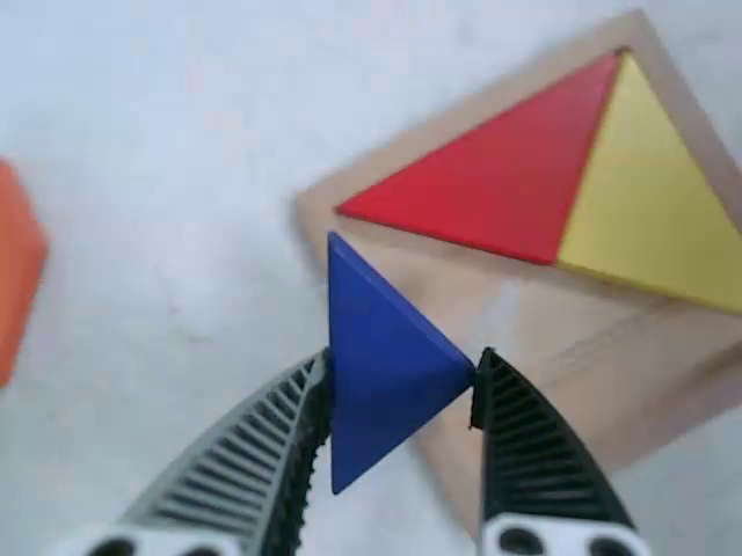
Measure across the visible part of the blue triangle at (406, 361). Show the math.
Actual span ≈ 3.2 cm
Edges: (329, 363), (469, 361)
Span in pixels = √((469 − 329)² + (363 − 361)²) = 140 px
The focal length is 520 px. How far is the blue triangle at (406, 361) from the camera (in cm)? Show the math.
Depth = focal length × actual span / span in pixels = 520 × 3.2 / 140 = 11.9 cm
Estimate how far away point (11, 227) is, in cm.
17.5
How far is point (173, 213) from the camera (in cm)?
18.0
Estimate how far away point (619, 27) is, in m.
0.17
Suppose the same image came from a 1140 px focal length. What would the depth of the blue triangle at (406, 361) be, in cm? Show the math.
Depth = focal length × actual span / span in pixels = 1140 × 3.2 / 140 = 26.1 cm
